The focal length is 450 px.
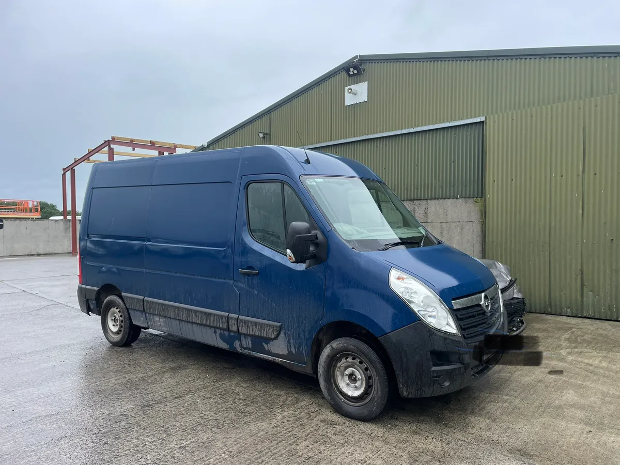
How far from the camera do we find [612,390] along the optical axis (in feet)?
14.6

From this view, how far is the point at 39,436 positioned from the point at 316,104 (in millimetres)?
10339

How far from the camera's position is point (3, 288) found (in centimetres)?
1223

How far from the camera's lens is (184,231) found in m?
5.14

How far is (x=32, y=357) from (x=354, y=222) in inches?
180

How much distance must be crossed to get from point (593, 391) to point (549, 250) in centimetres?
386

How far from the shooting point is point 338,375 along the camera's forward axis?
388 cm

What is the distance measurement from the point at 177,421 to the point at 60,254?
1151 inches

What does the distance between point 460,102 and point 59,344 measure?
8541 millimetres

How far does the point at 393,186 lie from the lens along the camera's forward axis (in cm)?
1048

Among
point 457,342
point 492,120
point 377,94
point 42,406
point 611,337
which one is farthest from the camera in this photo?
point 377,94

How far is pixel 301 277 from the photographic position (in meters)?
4.06

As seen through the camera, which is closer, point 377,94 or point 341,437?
point 341,437

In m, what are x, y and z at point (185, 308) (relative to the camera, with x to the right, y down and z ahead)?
(-1.41, 0.85, 5.07)

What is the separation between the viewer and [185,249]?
5.07 meters

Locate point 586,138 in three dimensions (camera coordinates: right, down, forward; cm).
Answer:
(454, -155, 738)

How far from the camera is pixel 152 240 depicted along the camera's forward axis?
18.0 feet

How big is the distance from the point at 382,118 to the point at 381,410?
27.3 feet

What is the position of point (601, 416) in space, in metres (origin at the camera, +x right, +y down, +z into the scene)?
(2.52, 1.59, 3.90)

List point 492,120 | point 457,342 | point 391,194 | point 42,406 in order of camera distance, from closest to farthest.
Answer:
point 457,342, point 42,406, point 391,194, point 492,120

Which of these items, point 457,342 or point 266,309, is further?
point 266,309

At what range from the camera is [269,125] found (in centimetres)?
1377

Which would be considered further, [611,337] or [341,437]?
[611,337]
